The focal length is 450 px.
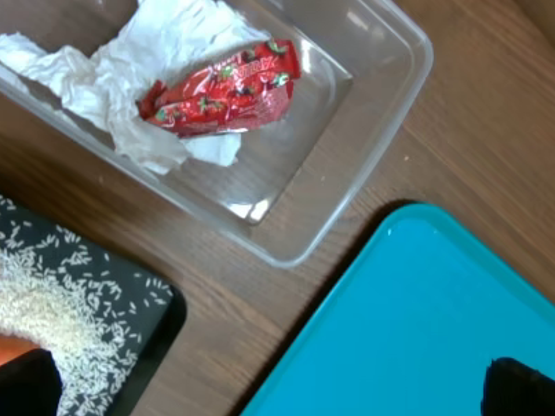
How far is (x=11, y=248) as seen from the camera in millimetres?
332

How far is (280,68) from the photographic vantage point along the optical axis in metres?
0.323

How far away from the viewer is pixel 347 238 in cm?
40.6

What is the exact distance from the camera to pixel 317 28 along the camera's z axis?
361 mm

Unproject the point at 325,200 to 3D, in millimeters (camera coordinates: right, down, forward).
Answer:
(33, -5, 311)

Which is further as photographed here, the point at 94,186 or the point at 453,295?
the point at 453,295

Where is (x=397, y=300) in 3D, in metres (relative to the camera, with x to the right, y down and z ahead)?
(0.113, 0.088, 0.422)

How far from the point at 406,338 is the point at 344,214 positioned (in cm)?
13.8

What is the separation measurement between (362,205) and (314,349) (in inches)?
5.41

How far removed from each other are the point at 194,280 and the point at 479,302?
0.283 meters

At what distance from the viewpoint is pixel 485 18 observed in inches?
16.52

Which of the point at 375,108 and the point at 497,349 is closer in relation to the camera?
the point at 375,108

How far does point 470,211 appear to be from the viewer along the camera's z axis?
43.6cm

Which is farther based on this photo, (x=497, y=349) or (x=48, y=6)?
(x=497, y=349)

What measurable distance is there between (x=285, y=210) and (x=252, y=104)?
10.7 cm

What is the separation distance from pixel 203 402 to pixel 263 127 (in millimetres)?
244

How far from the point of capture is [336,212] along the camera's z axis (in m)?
0.294

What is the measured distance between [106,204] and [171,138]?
0.090 metres

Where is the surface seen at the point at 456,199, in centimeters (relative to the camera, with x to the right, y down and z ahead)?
(17.2, -0.9, 43.1)

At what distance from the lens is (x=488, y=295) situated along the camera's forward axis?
44.7cm

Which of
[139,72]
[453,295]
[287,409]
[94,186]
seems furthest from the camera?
[453,295]

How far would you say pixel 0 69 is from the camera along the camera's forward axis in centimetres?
31.7

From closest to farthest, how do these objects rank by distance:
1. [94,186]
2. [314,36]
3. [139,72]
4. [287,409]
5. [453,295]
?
1. [139,72]
2. [94,186]
3. [314,36]
4. [287,409]
5. [453,295]
